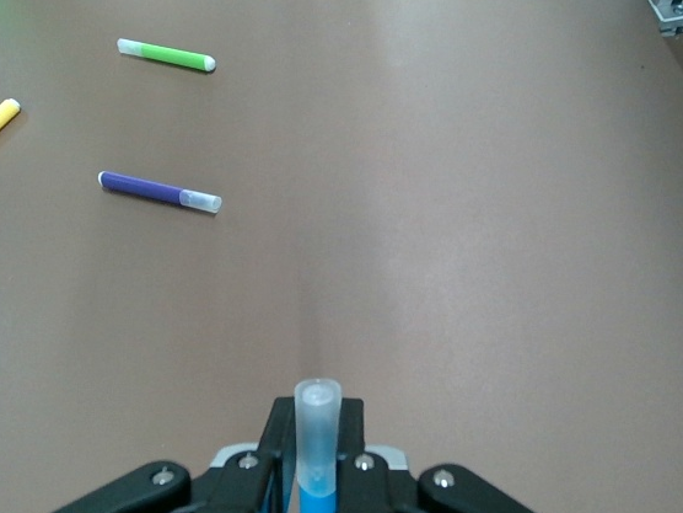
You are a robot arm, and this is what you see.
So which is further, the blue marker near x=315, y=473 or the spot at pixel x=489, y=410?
The spot at pixel x=489, y=410
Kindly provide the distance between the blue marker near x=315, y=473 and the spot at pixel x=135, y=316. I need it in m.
0.296 m
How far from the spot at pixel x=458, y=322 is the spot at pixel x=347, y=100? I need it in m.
0.250 m
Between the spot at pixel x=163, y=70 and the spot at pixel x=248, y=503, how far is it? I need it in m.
0.537 m
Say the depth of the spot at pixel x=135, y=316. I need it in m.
0.398 m
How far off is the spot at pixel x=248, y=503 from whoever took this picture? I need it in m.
0.102 m
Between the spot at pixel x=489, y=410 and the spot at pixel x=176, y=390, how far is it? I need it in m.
0.230 m
